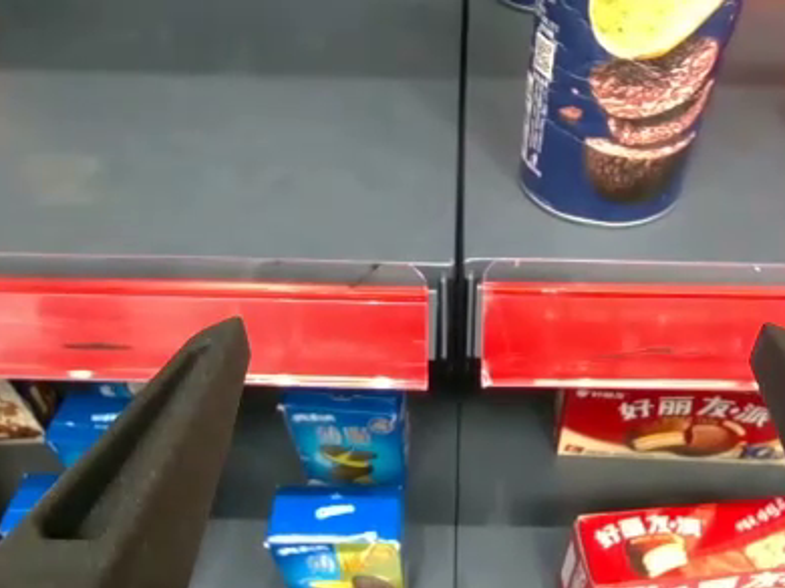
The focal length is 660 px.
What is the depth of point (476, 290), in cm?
24.3
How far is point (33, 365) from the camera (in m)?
0.254
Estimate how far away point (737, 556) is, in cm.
47.3
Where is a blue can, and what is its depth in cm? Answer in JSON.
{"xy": [629, 53], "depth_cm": 20.6}
